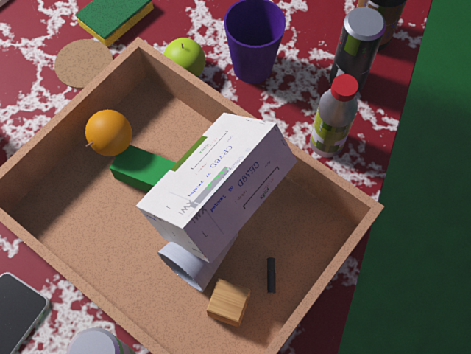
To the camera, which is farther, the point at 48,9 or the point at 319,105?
the point at 48,9

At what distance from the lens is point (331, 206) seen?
0.758 meters

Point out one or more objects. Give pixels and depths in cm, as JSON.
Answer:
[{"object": "battery", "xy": [271, 276], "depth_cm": 71.2}, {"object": "cup", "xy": [254, 31], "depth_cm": 82.4}]

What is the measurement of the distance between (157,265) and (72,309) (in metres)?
0.117

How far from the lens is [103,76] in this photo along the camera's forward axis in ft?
2.484

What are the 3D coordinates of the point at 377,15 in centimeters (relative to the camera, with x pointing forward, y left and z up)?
(72.5, -18.2, 20.6)

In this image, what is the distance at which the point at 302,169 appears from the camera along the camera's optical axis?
0.728m

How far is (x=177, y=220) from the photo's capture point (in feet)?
1.997

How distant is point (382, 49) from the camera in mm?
866

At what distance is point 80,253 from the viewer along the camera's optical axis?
734mm

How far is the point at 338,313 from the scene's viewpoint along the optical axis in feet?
2.318

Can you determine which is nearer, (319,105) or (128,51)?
(319,105)

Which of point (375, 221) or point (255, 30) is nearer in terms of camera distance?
point (255, 30)

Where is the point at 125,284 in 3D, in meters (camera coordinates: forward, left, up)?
(0.718, 0.139, -0.135)

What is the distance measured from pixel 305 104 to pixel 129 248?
12.77 inches

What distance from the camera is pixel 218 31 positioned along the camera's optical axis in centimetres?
87.9

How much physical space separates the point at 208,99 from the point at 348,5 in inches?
12.11

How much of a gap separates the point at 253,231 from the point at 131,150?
19.4 centimetres
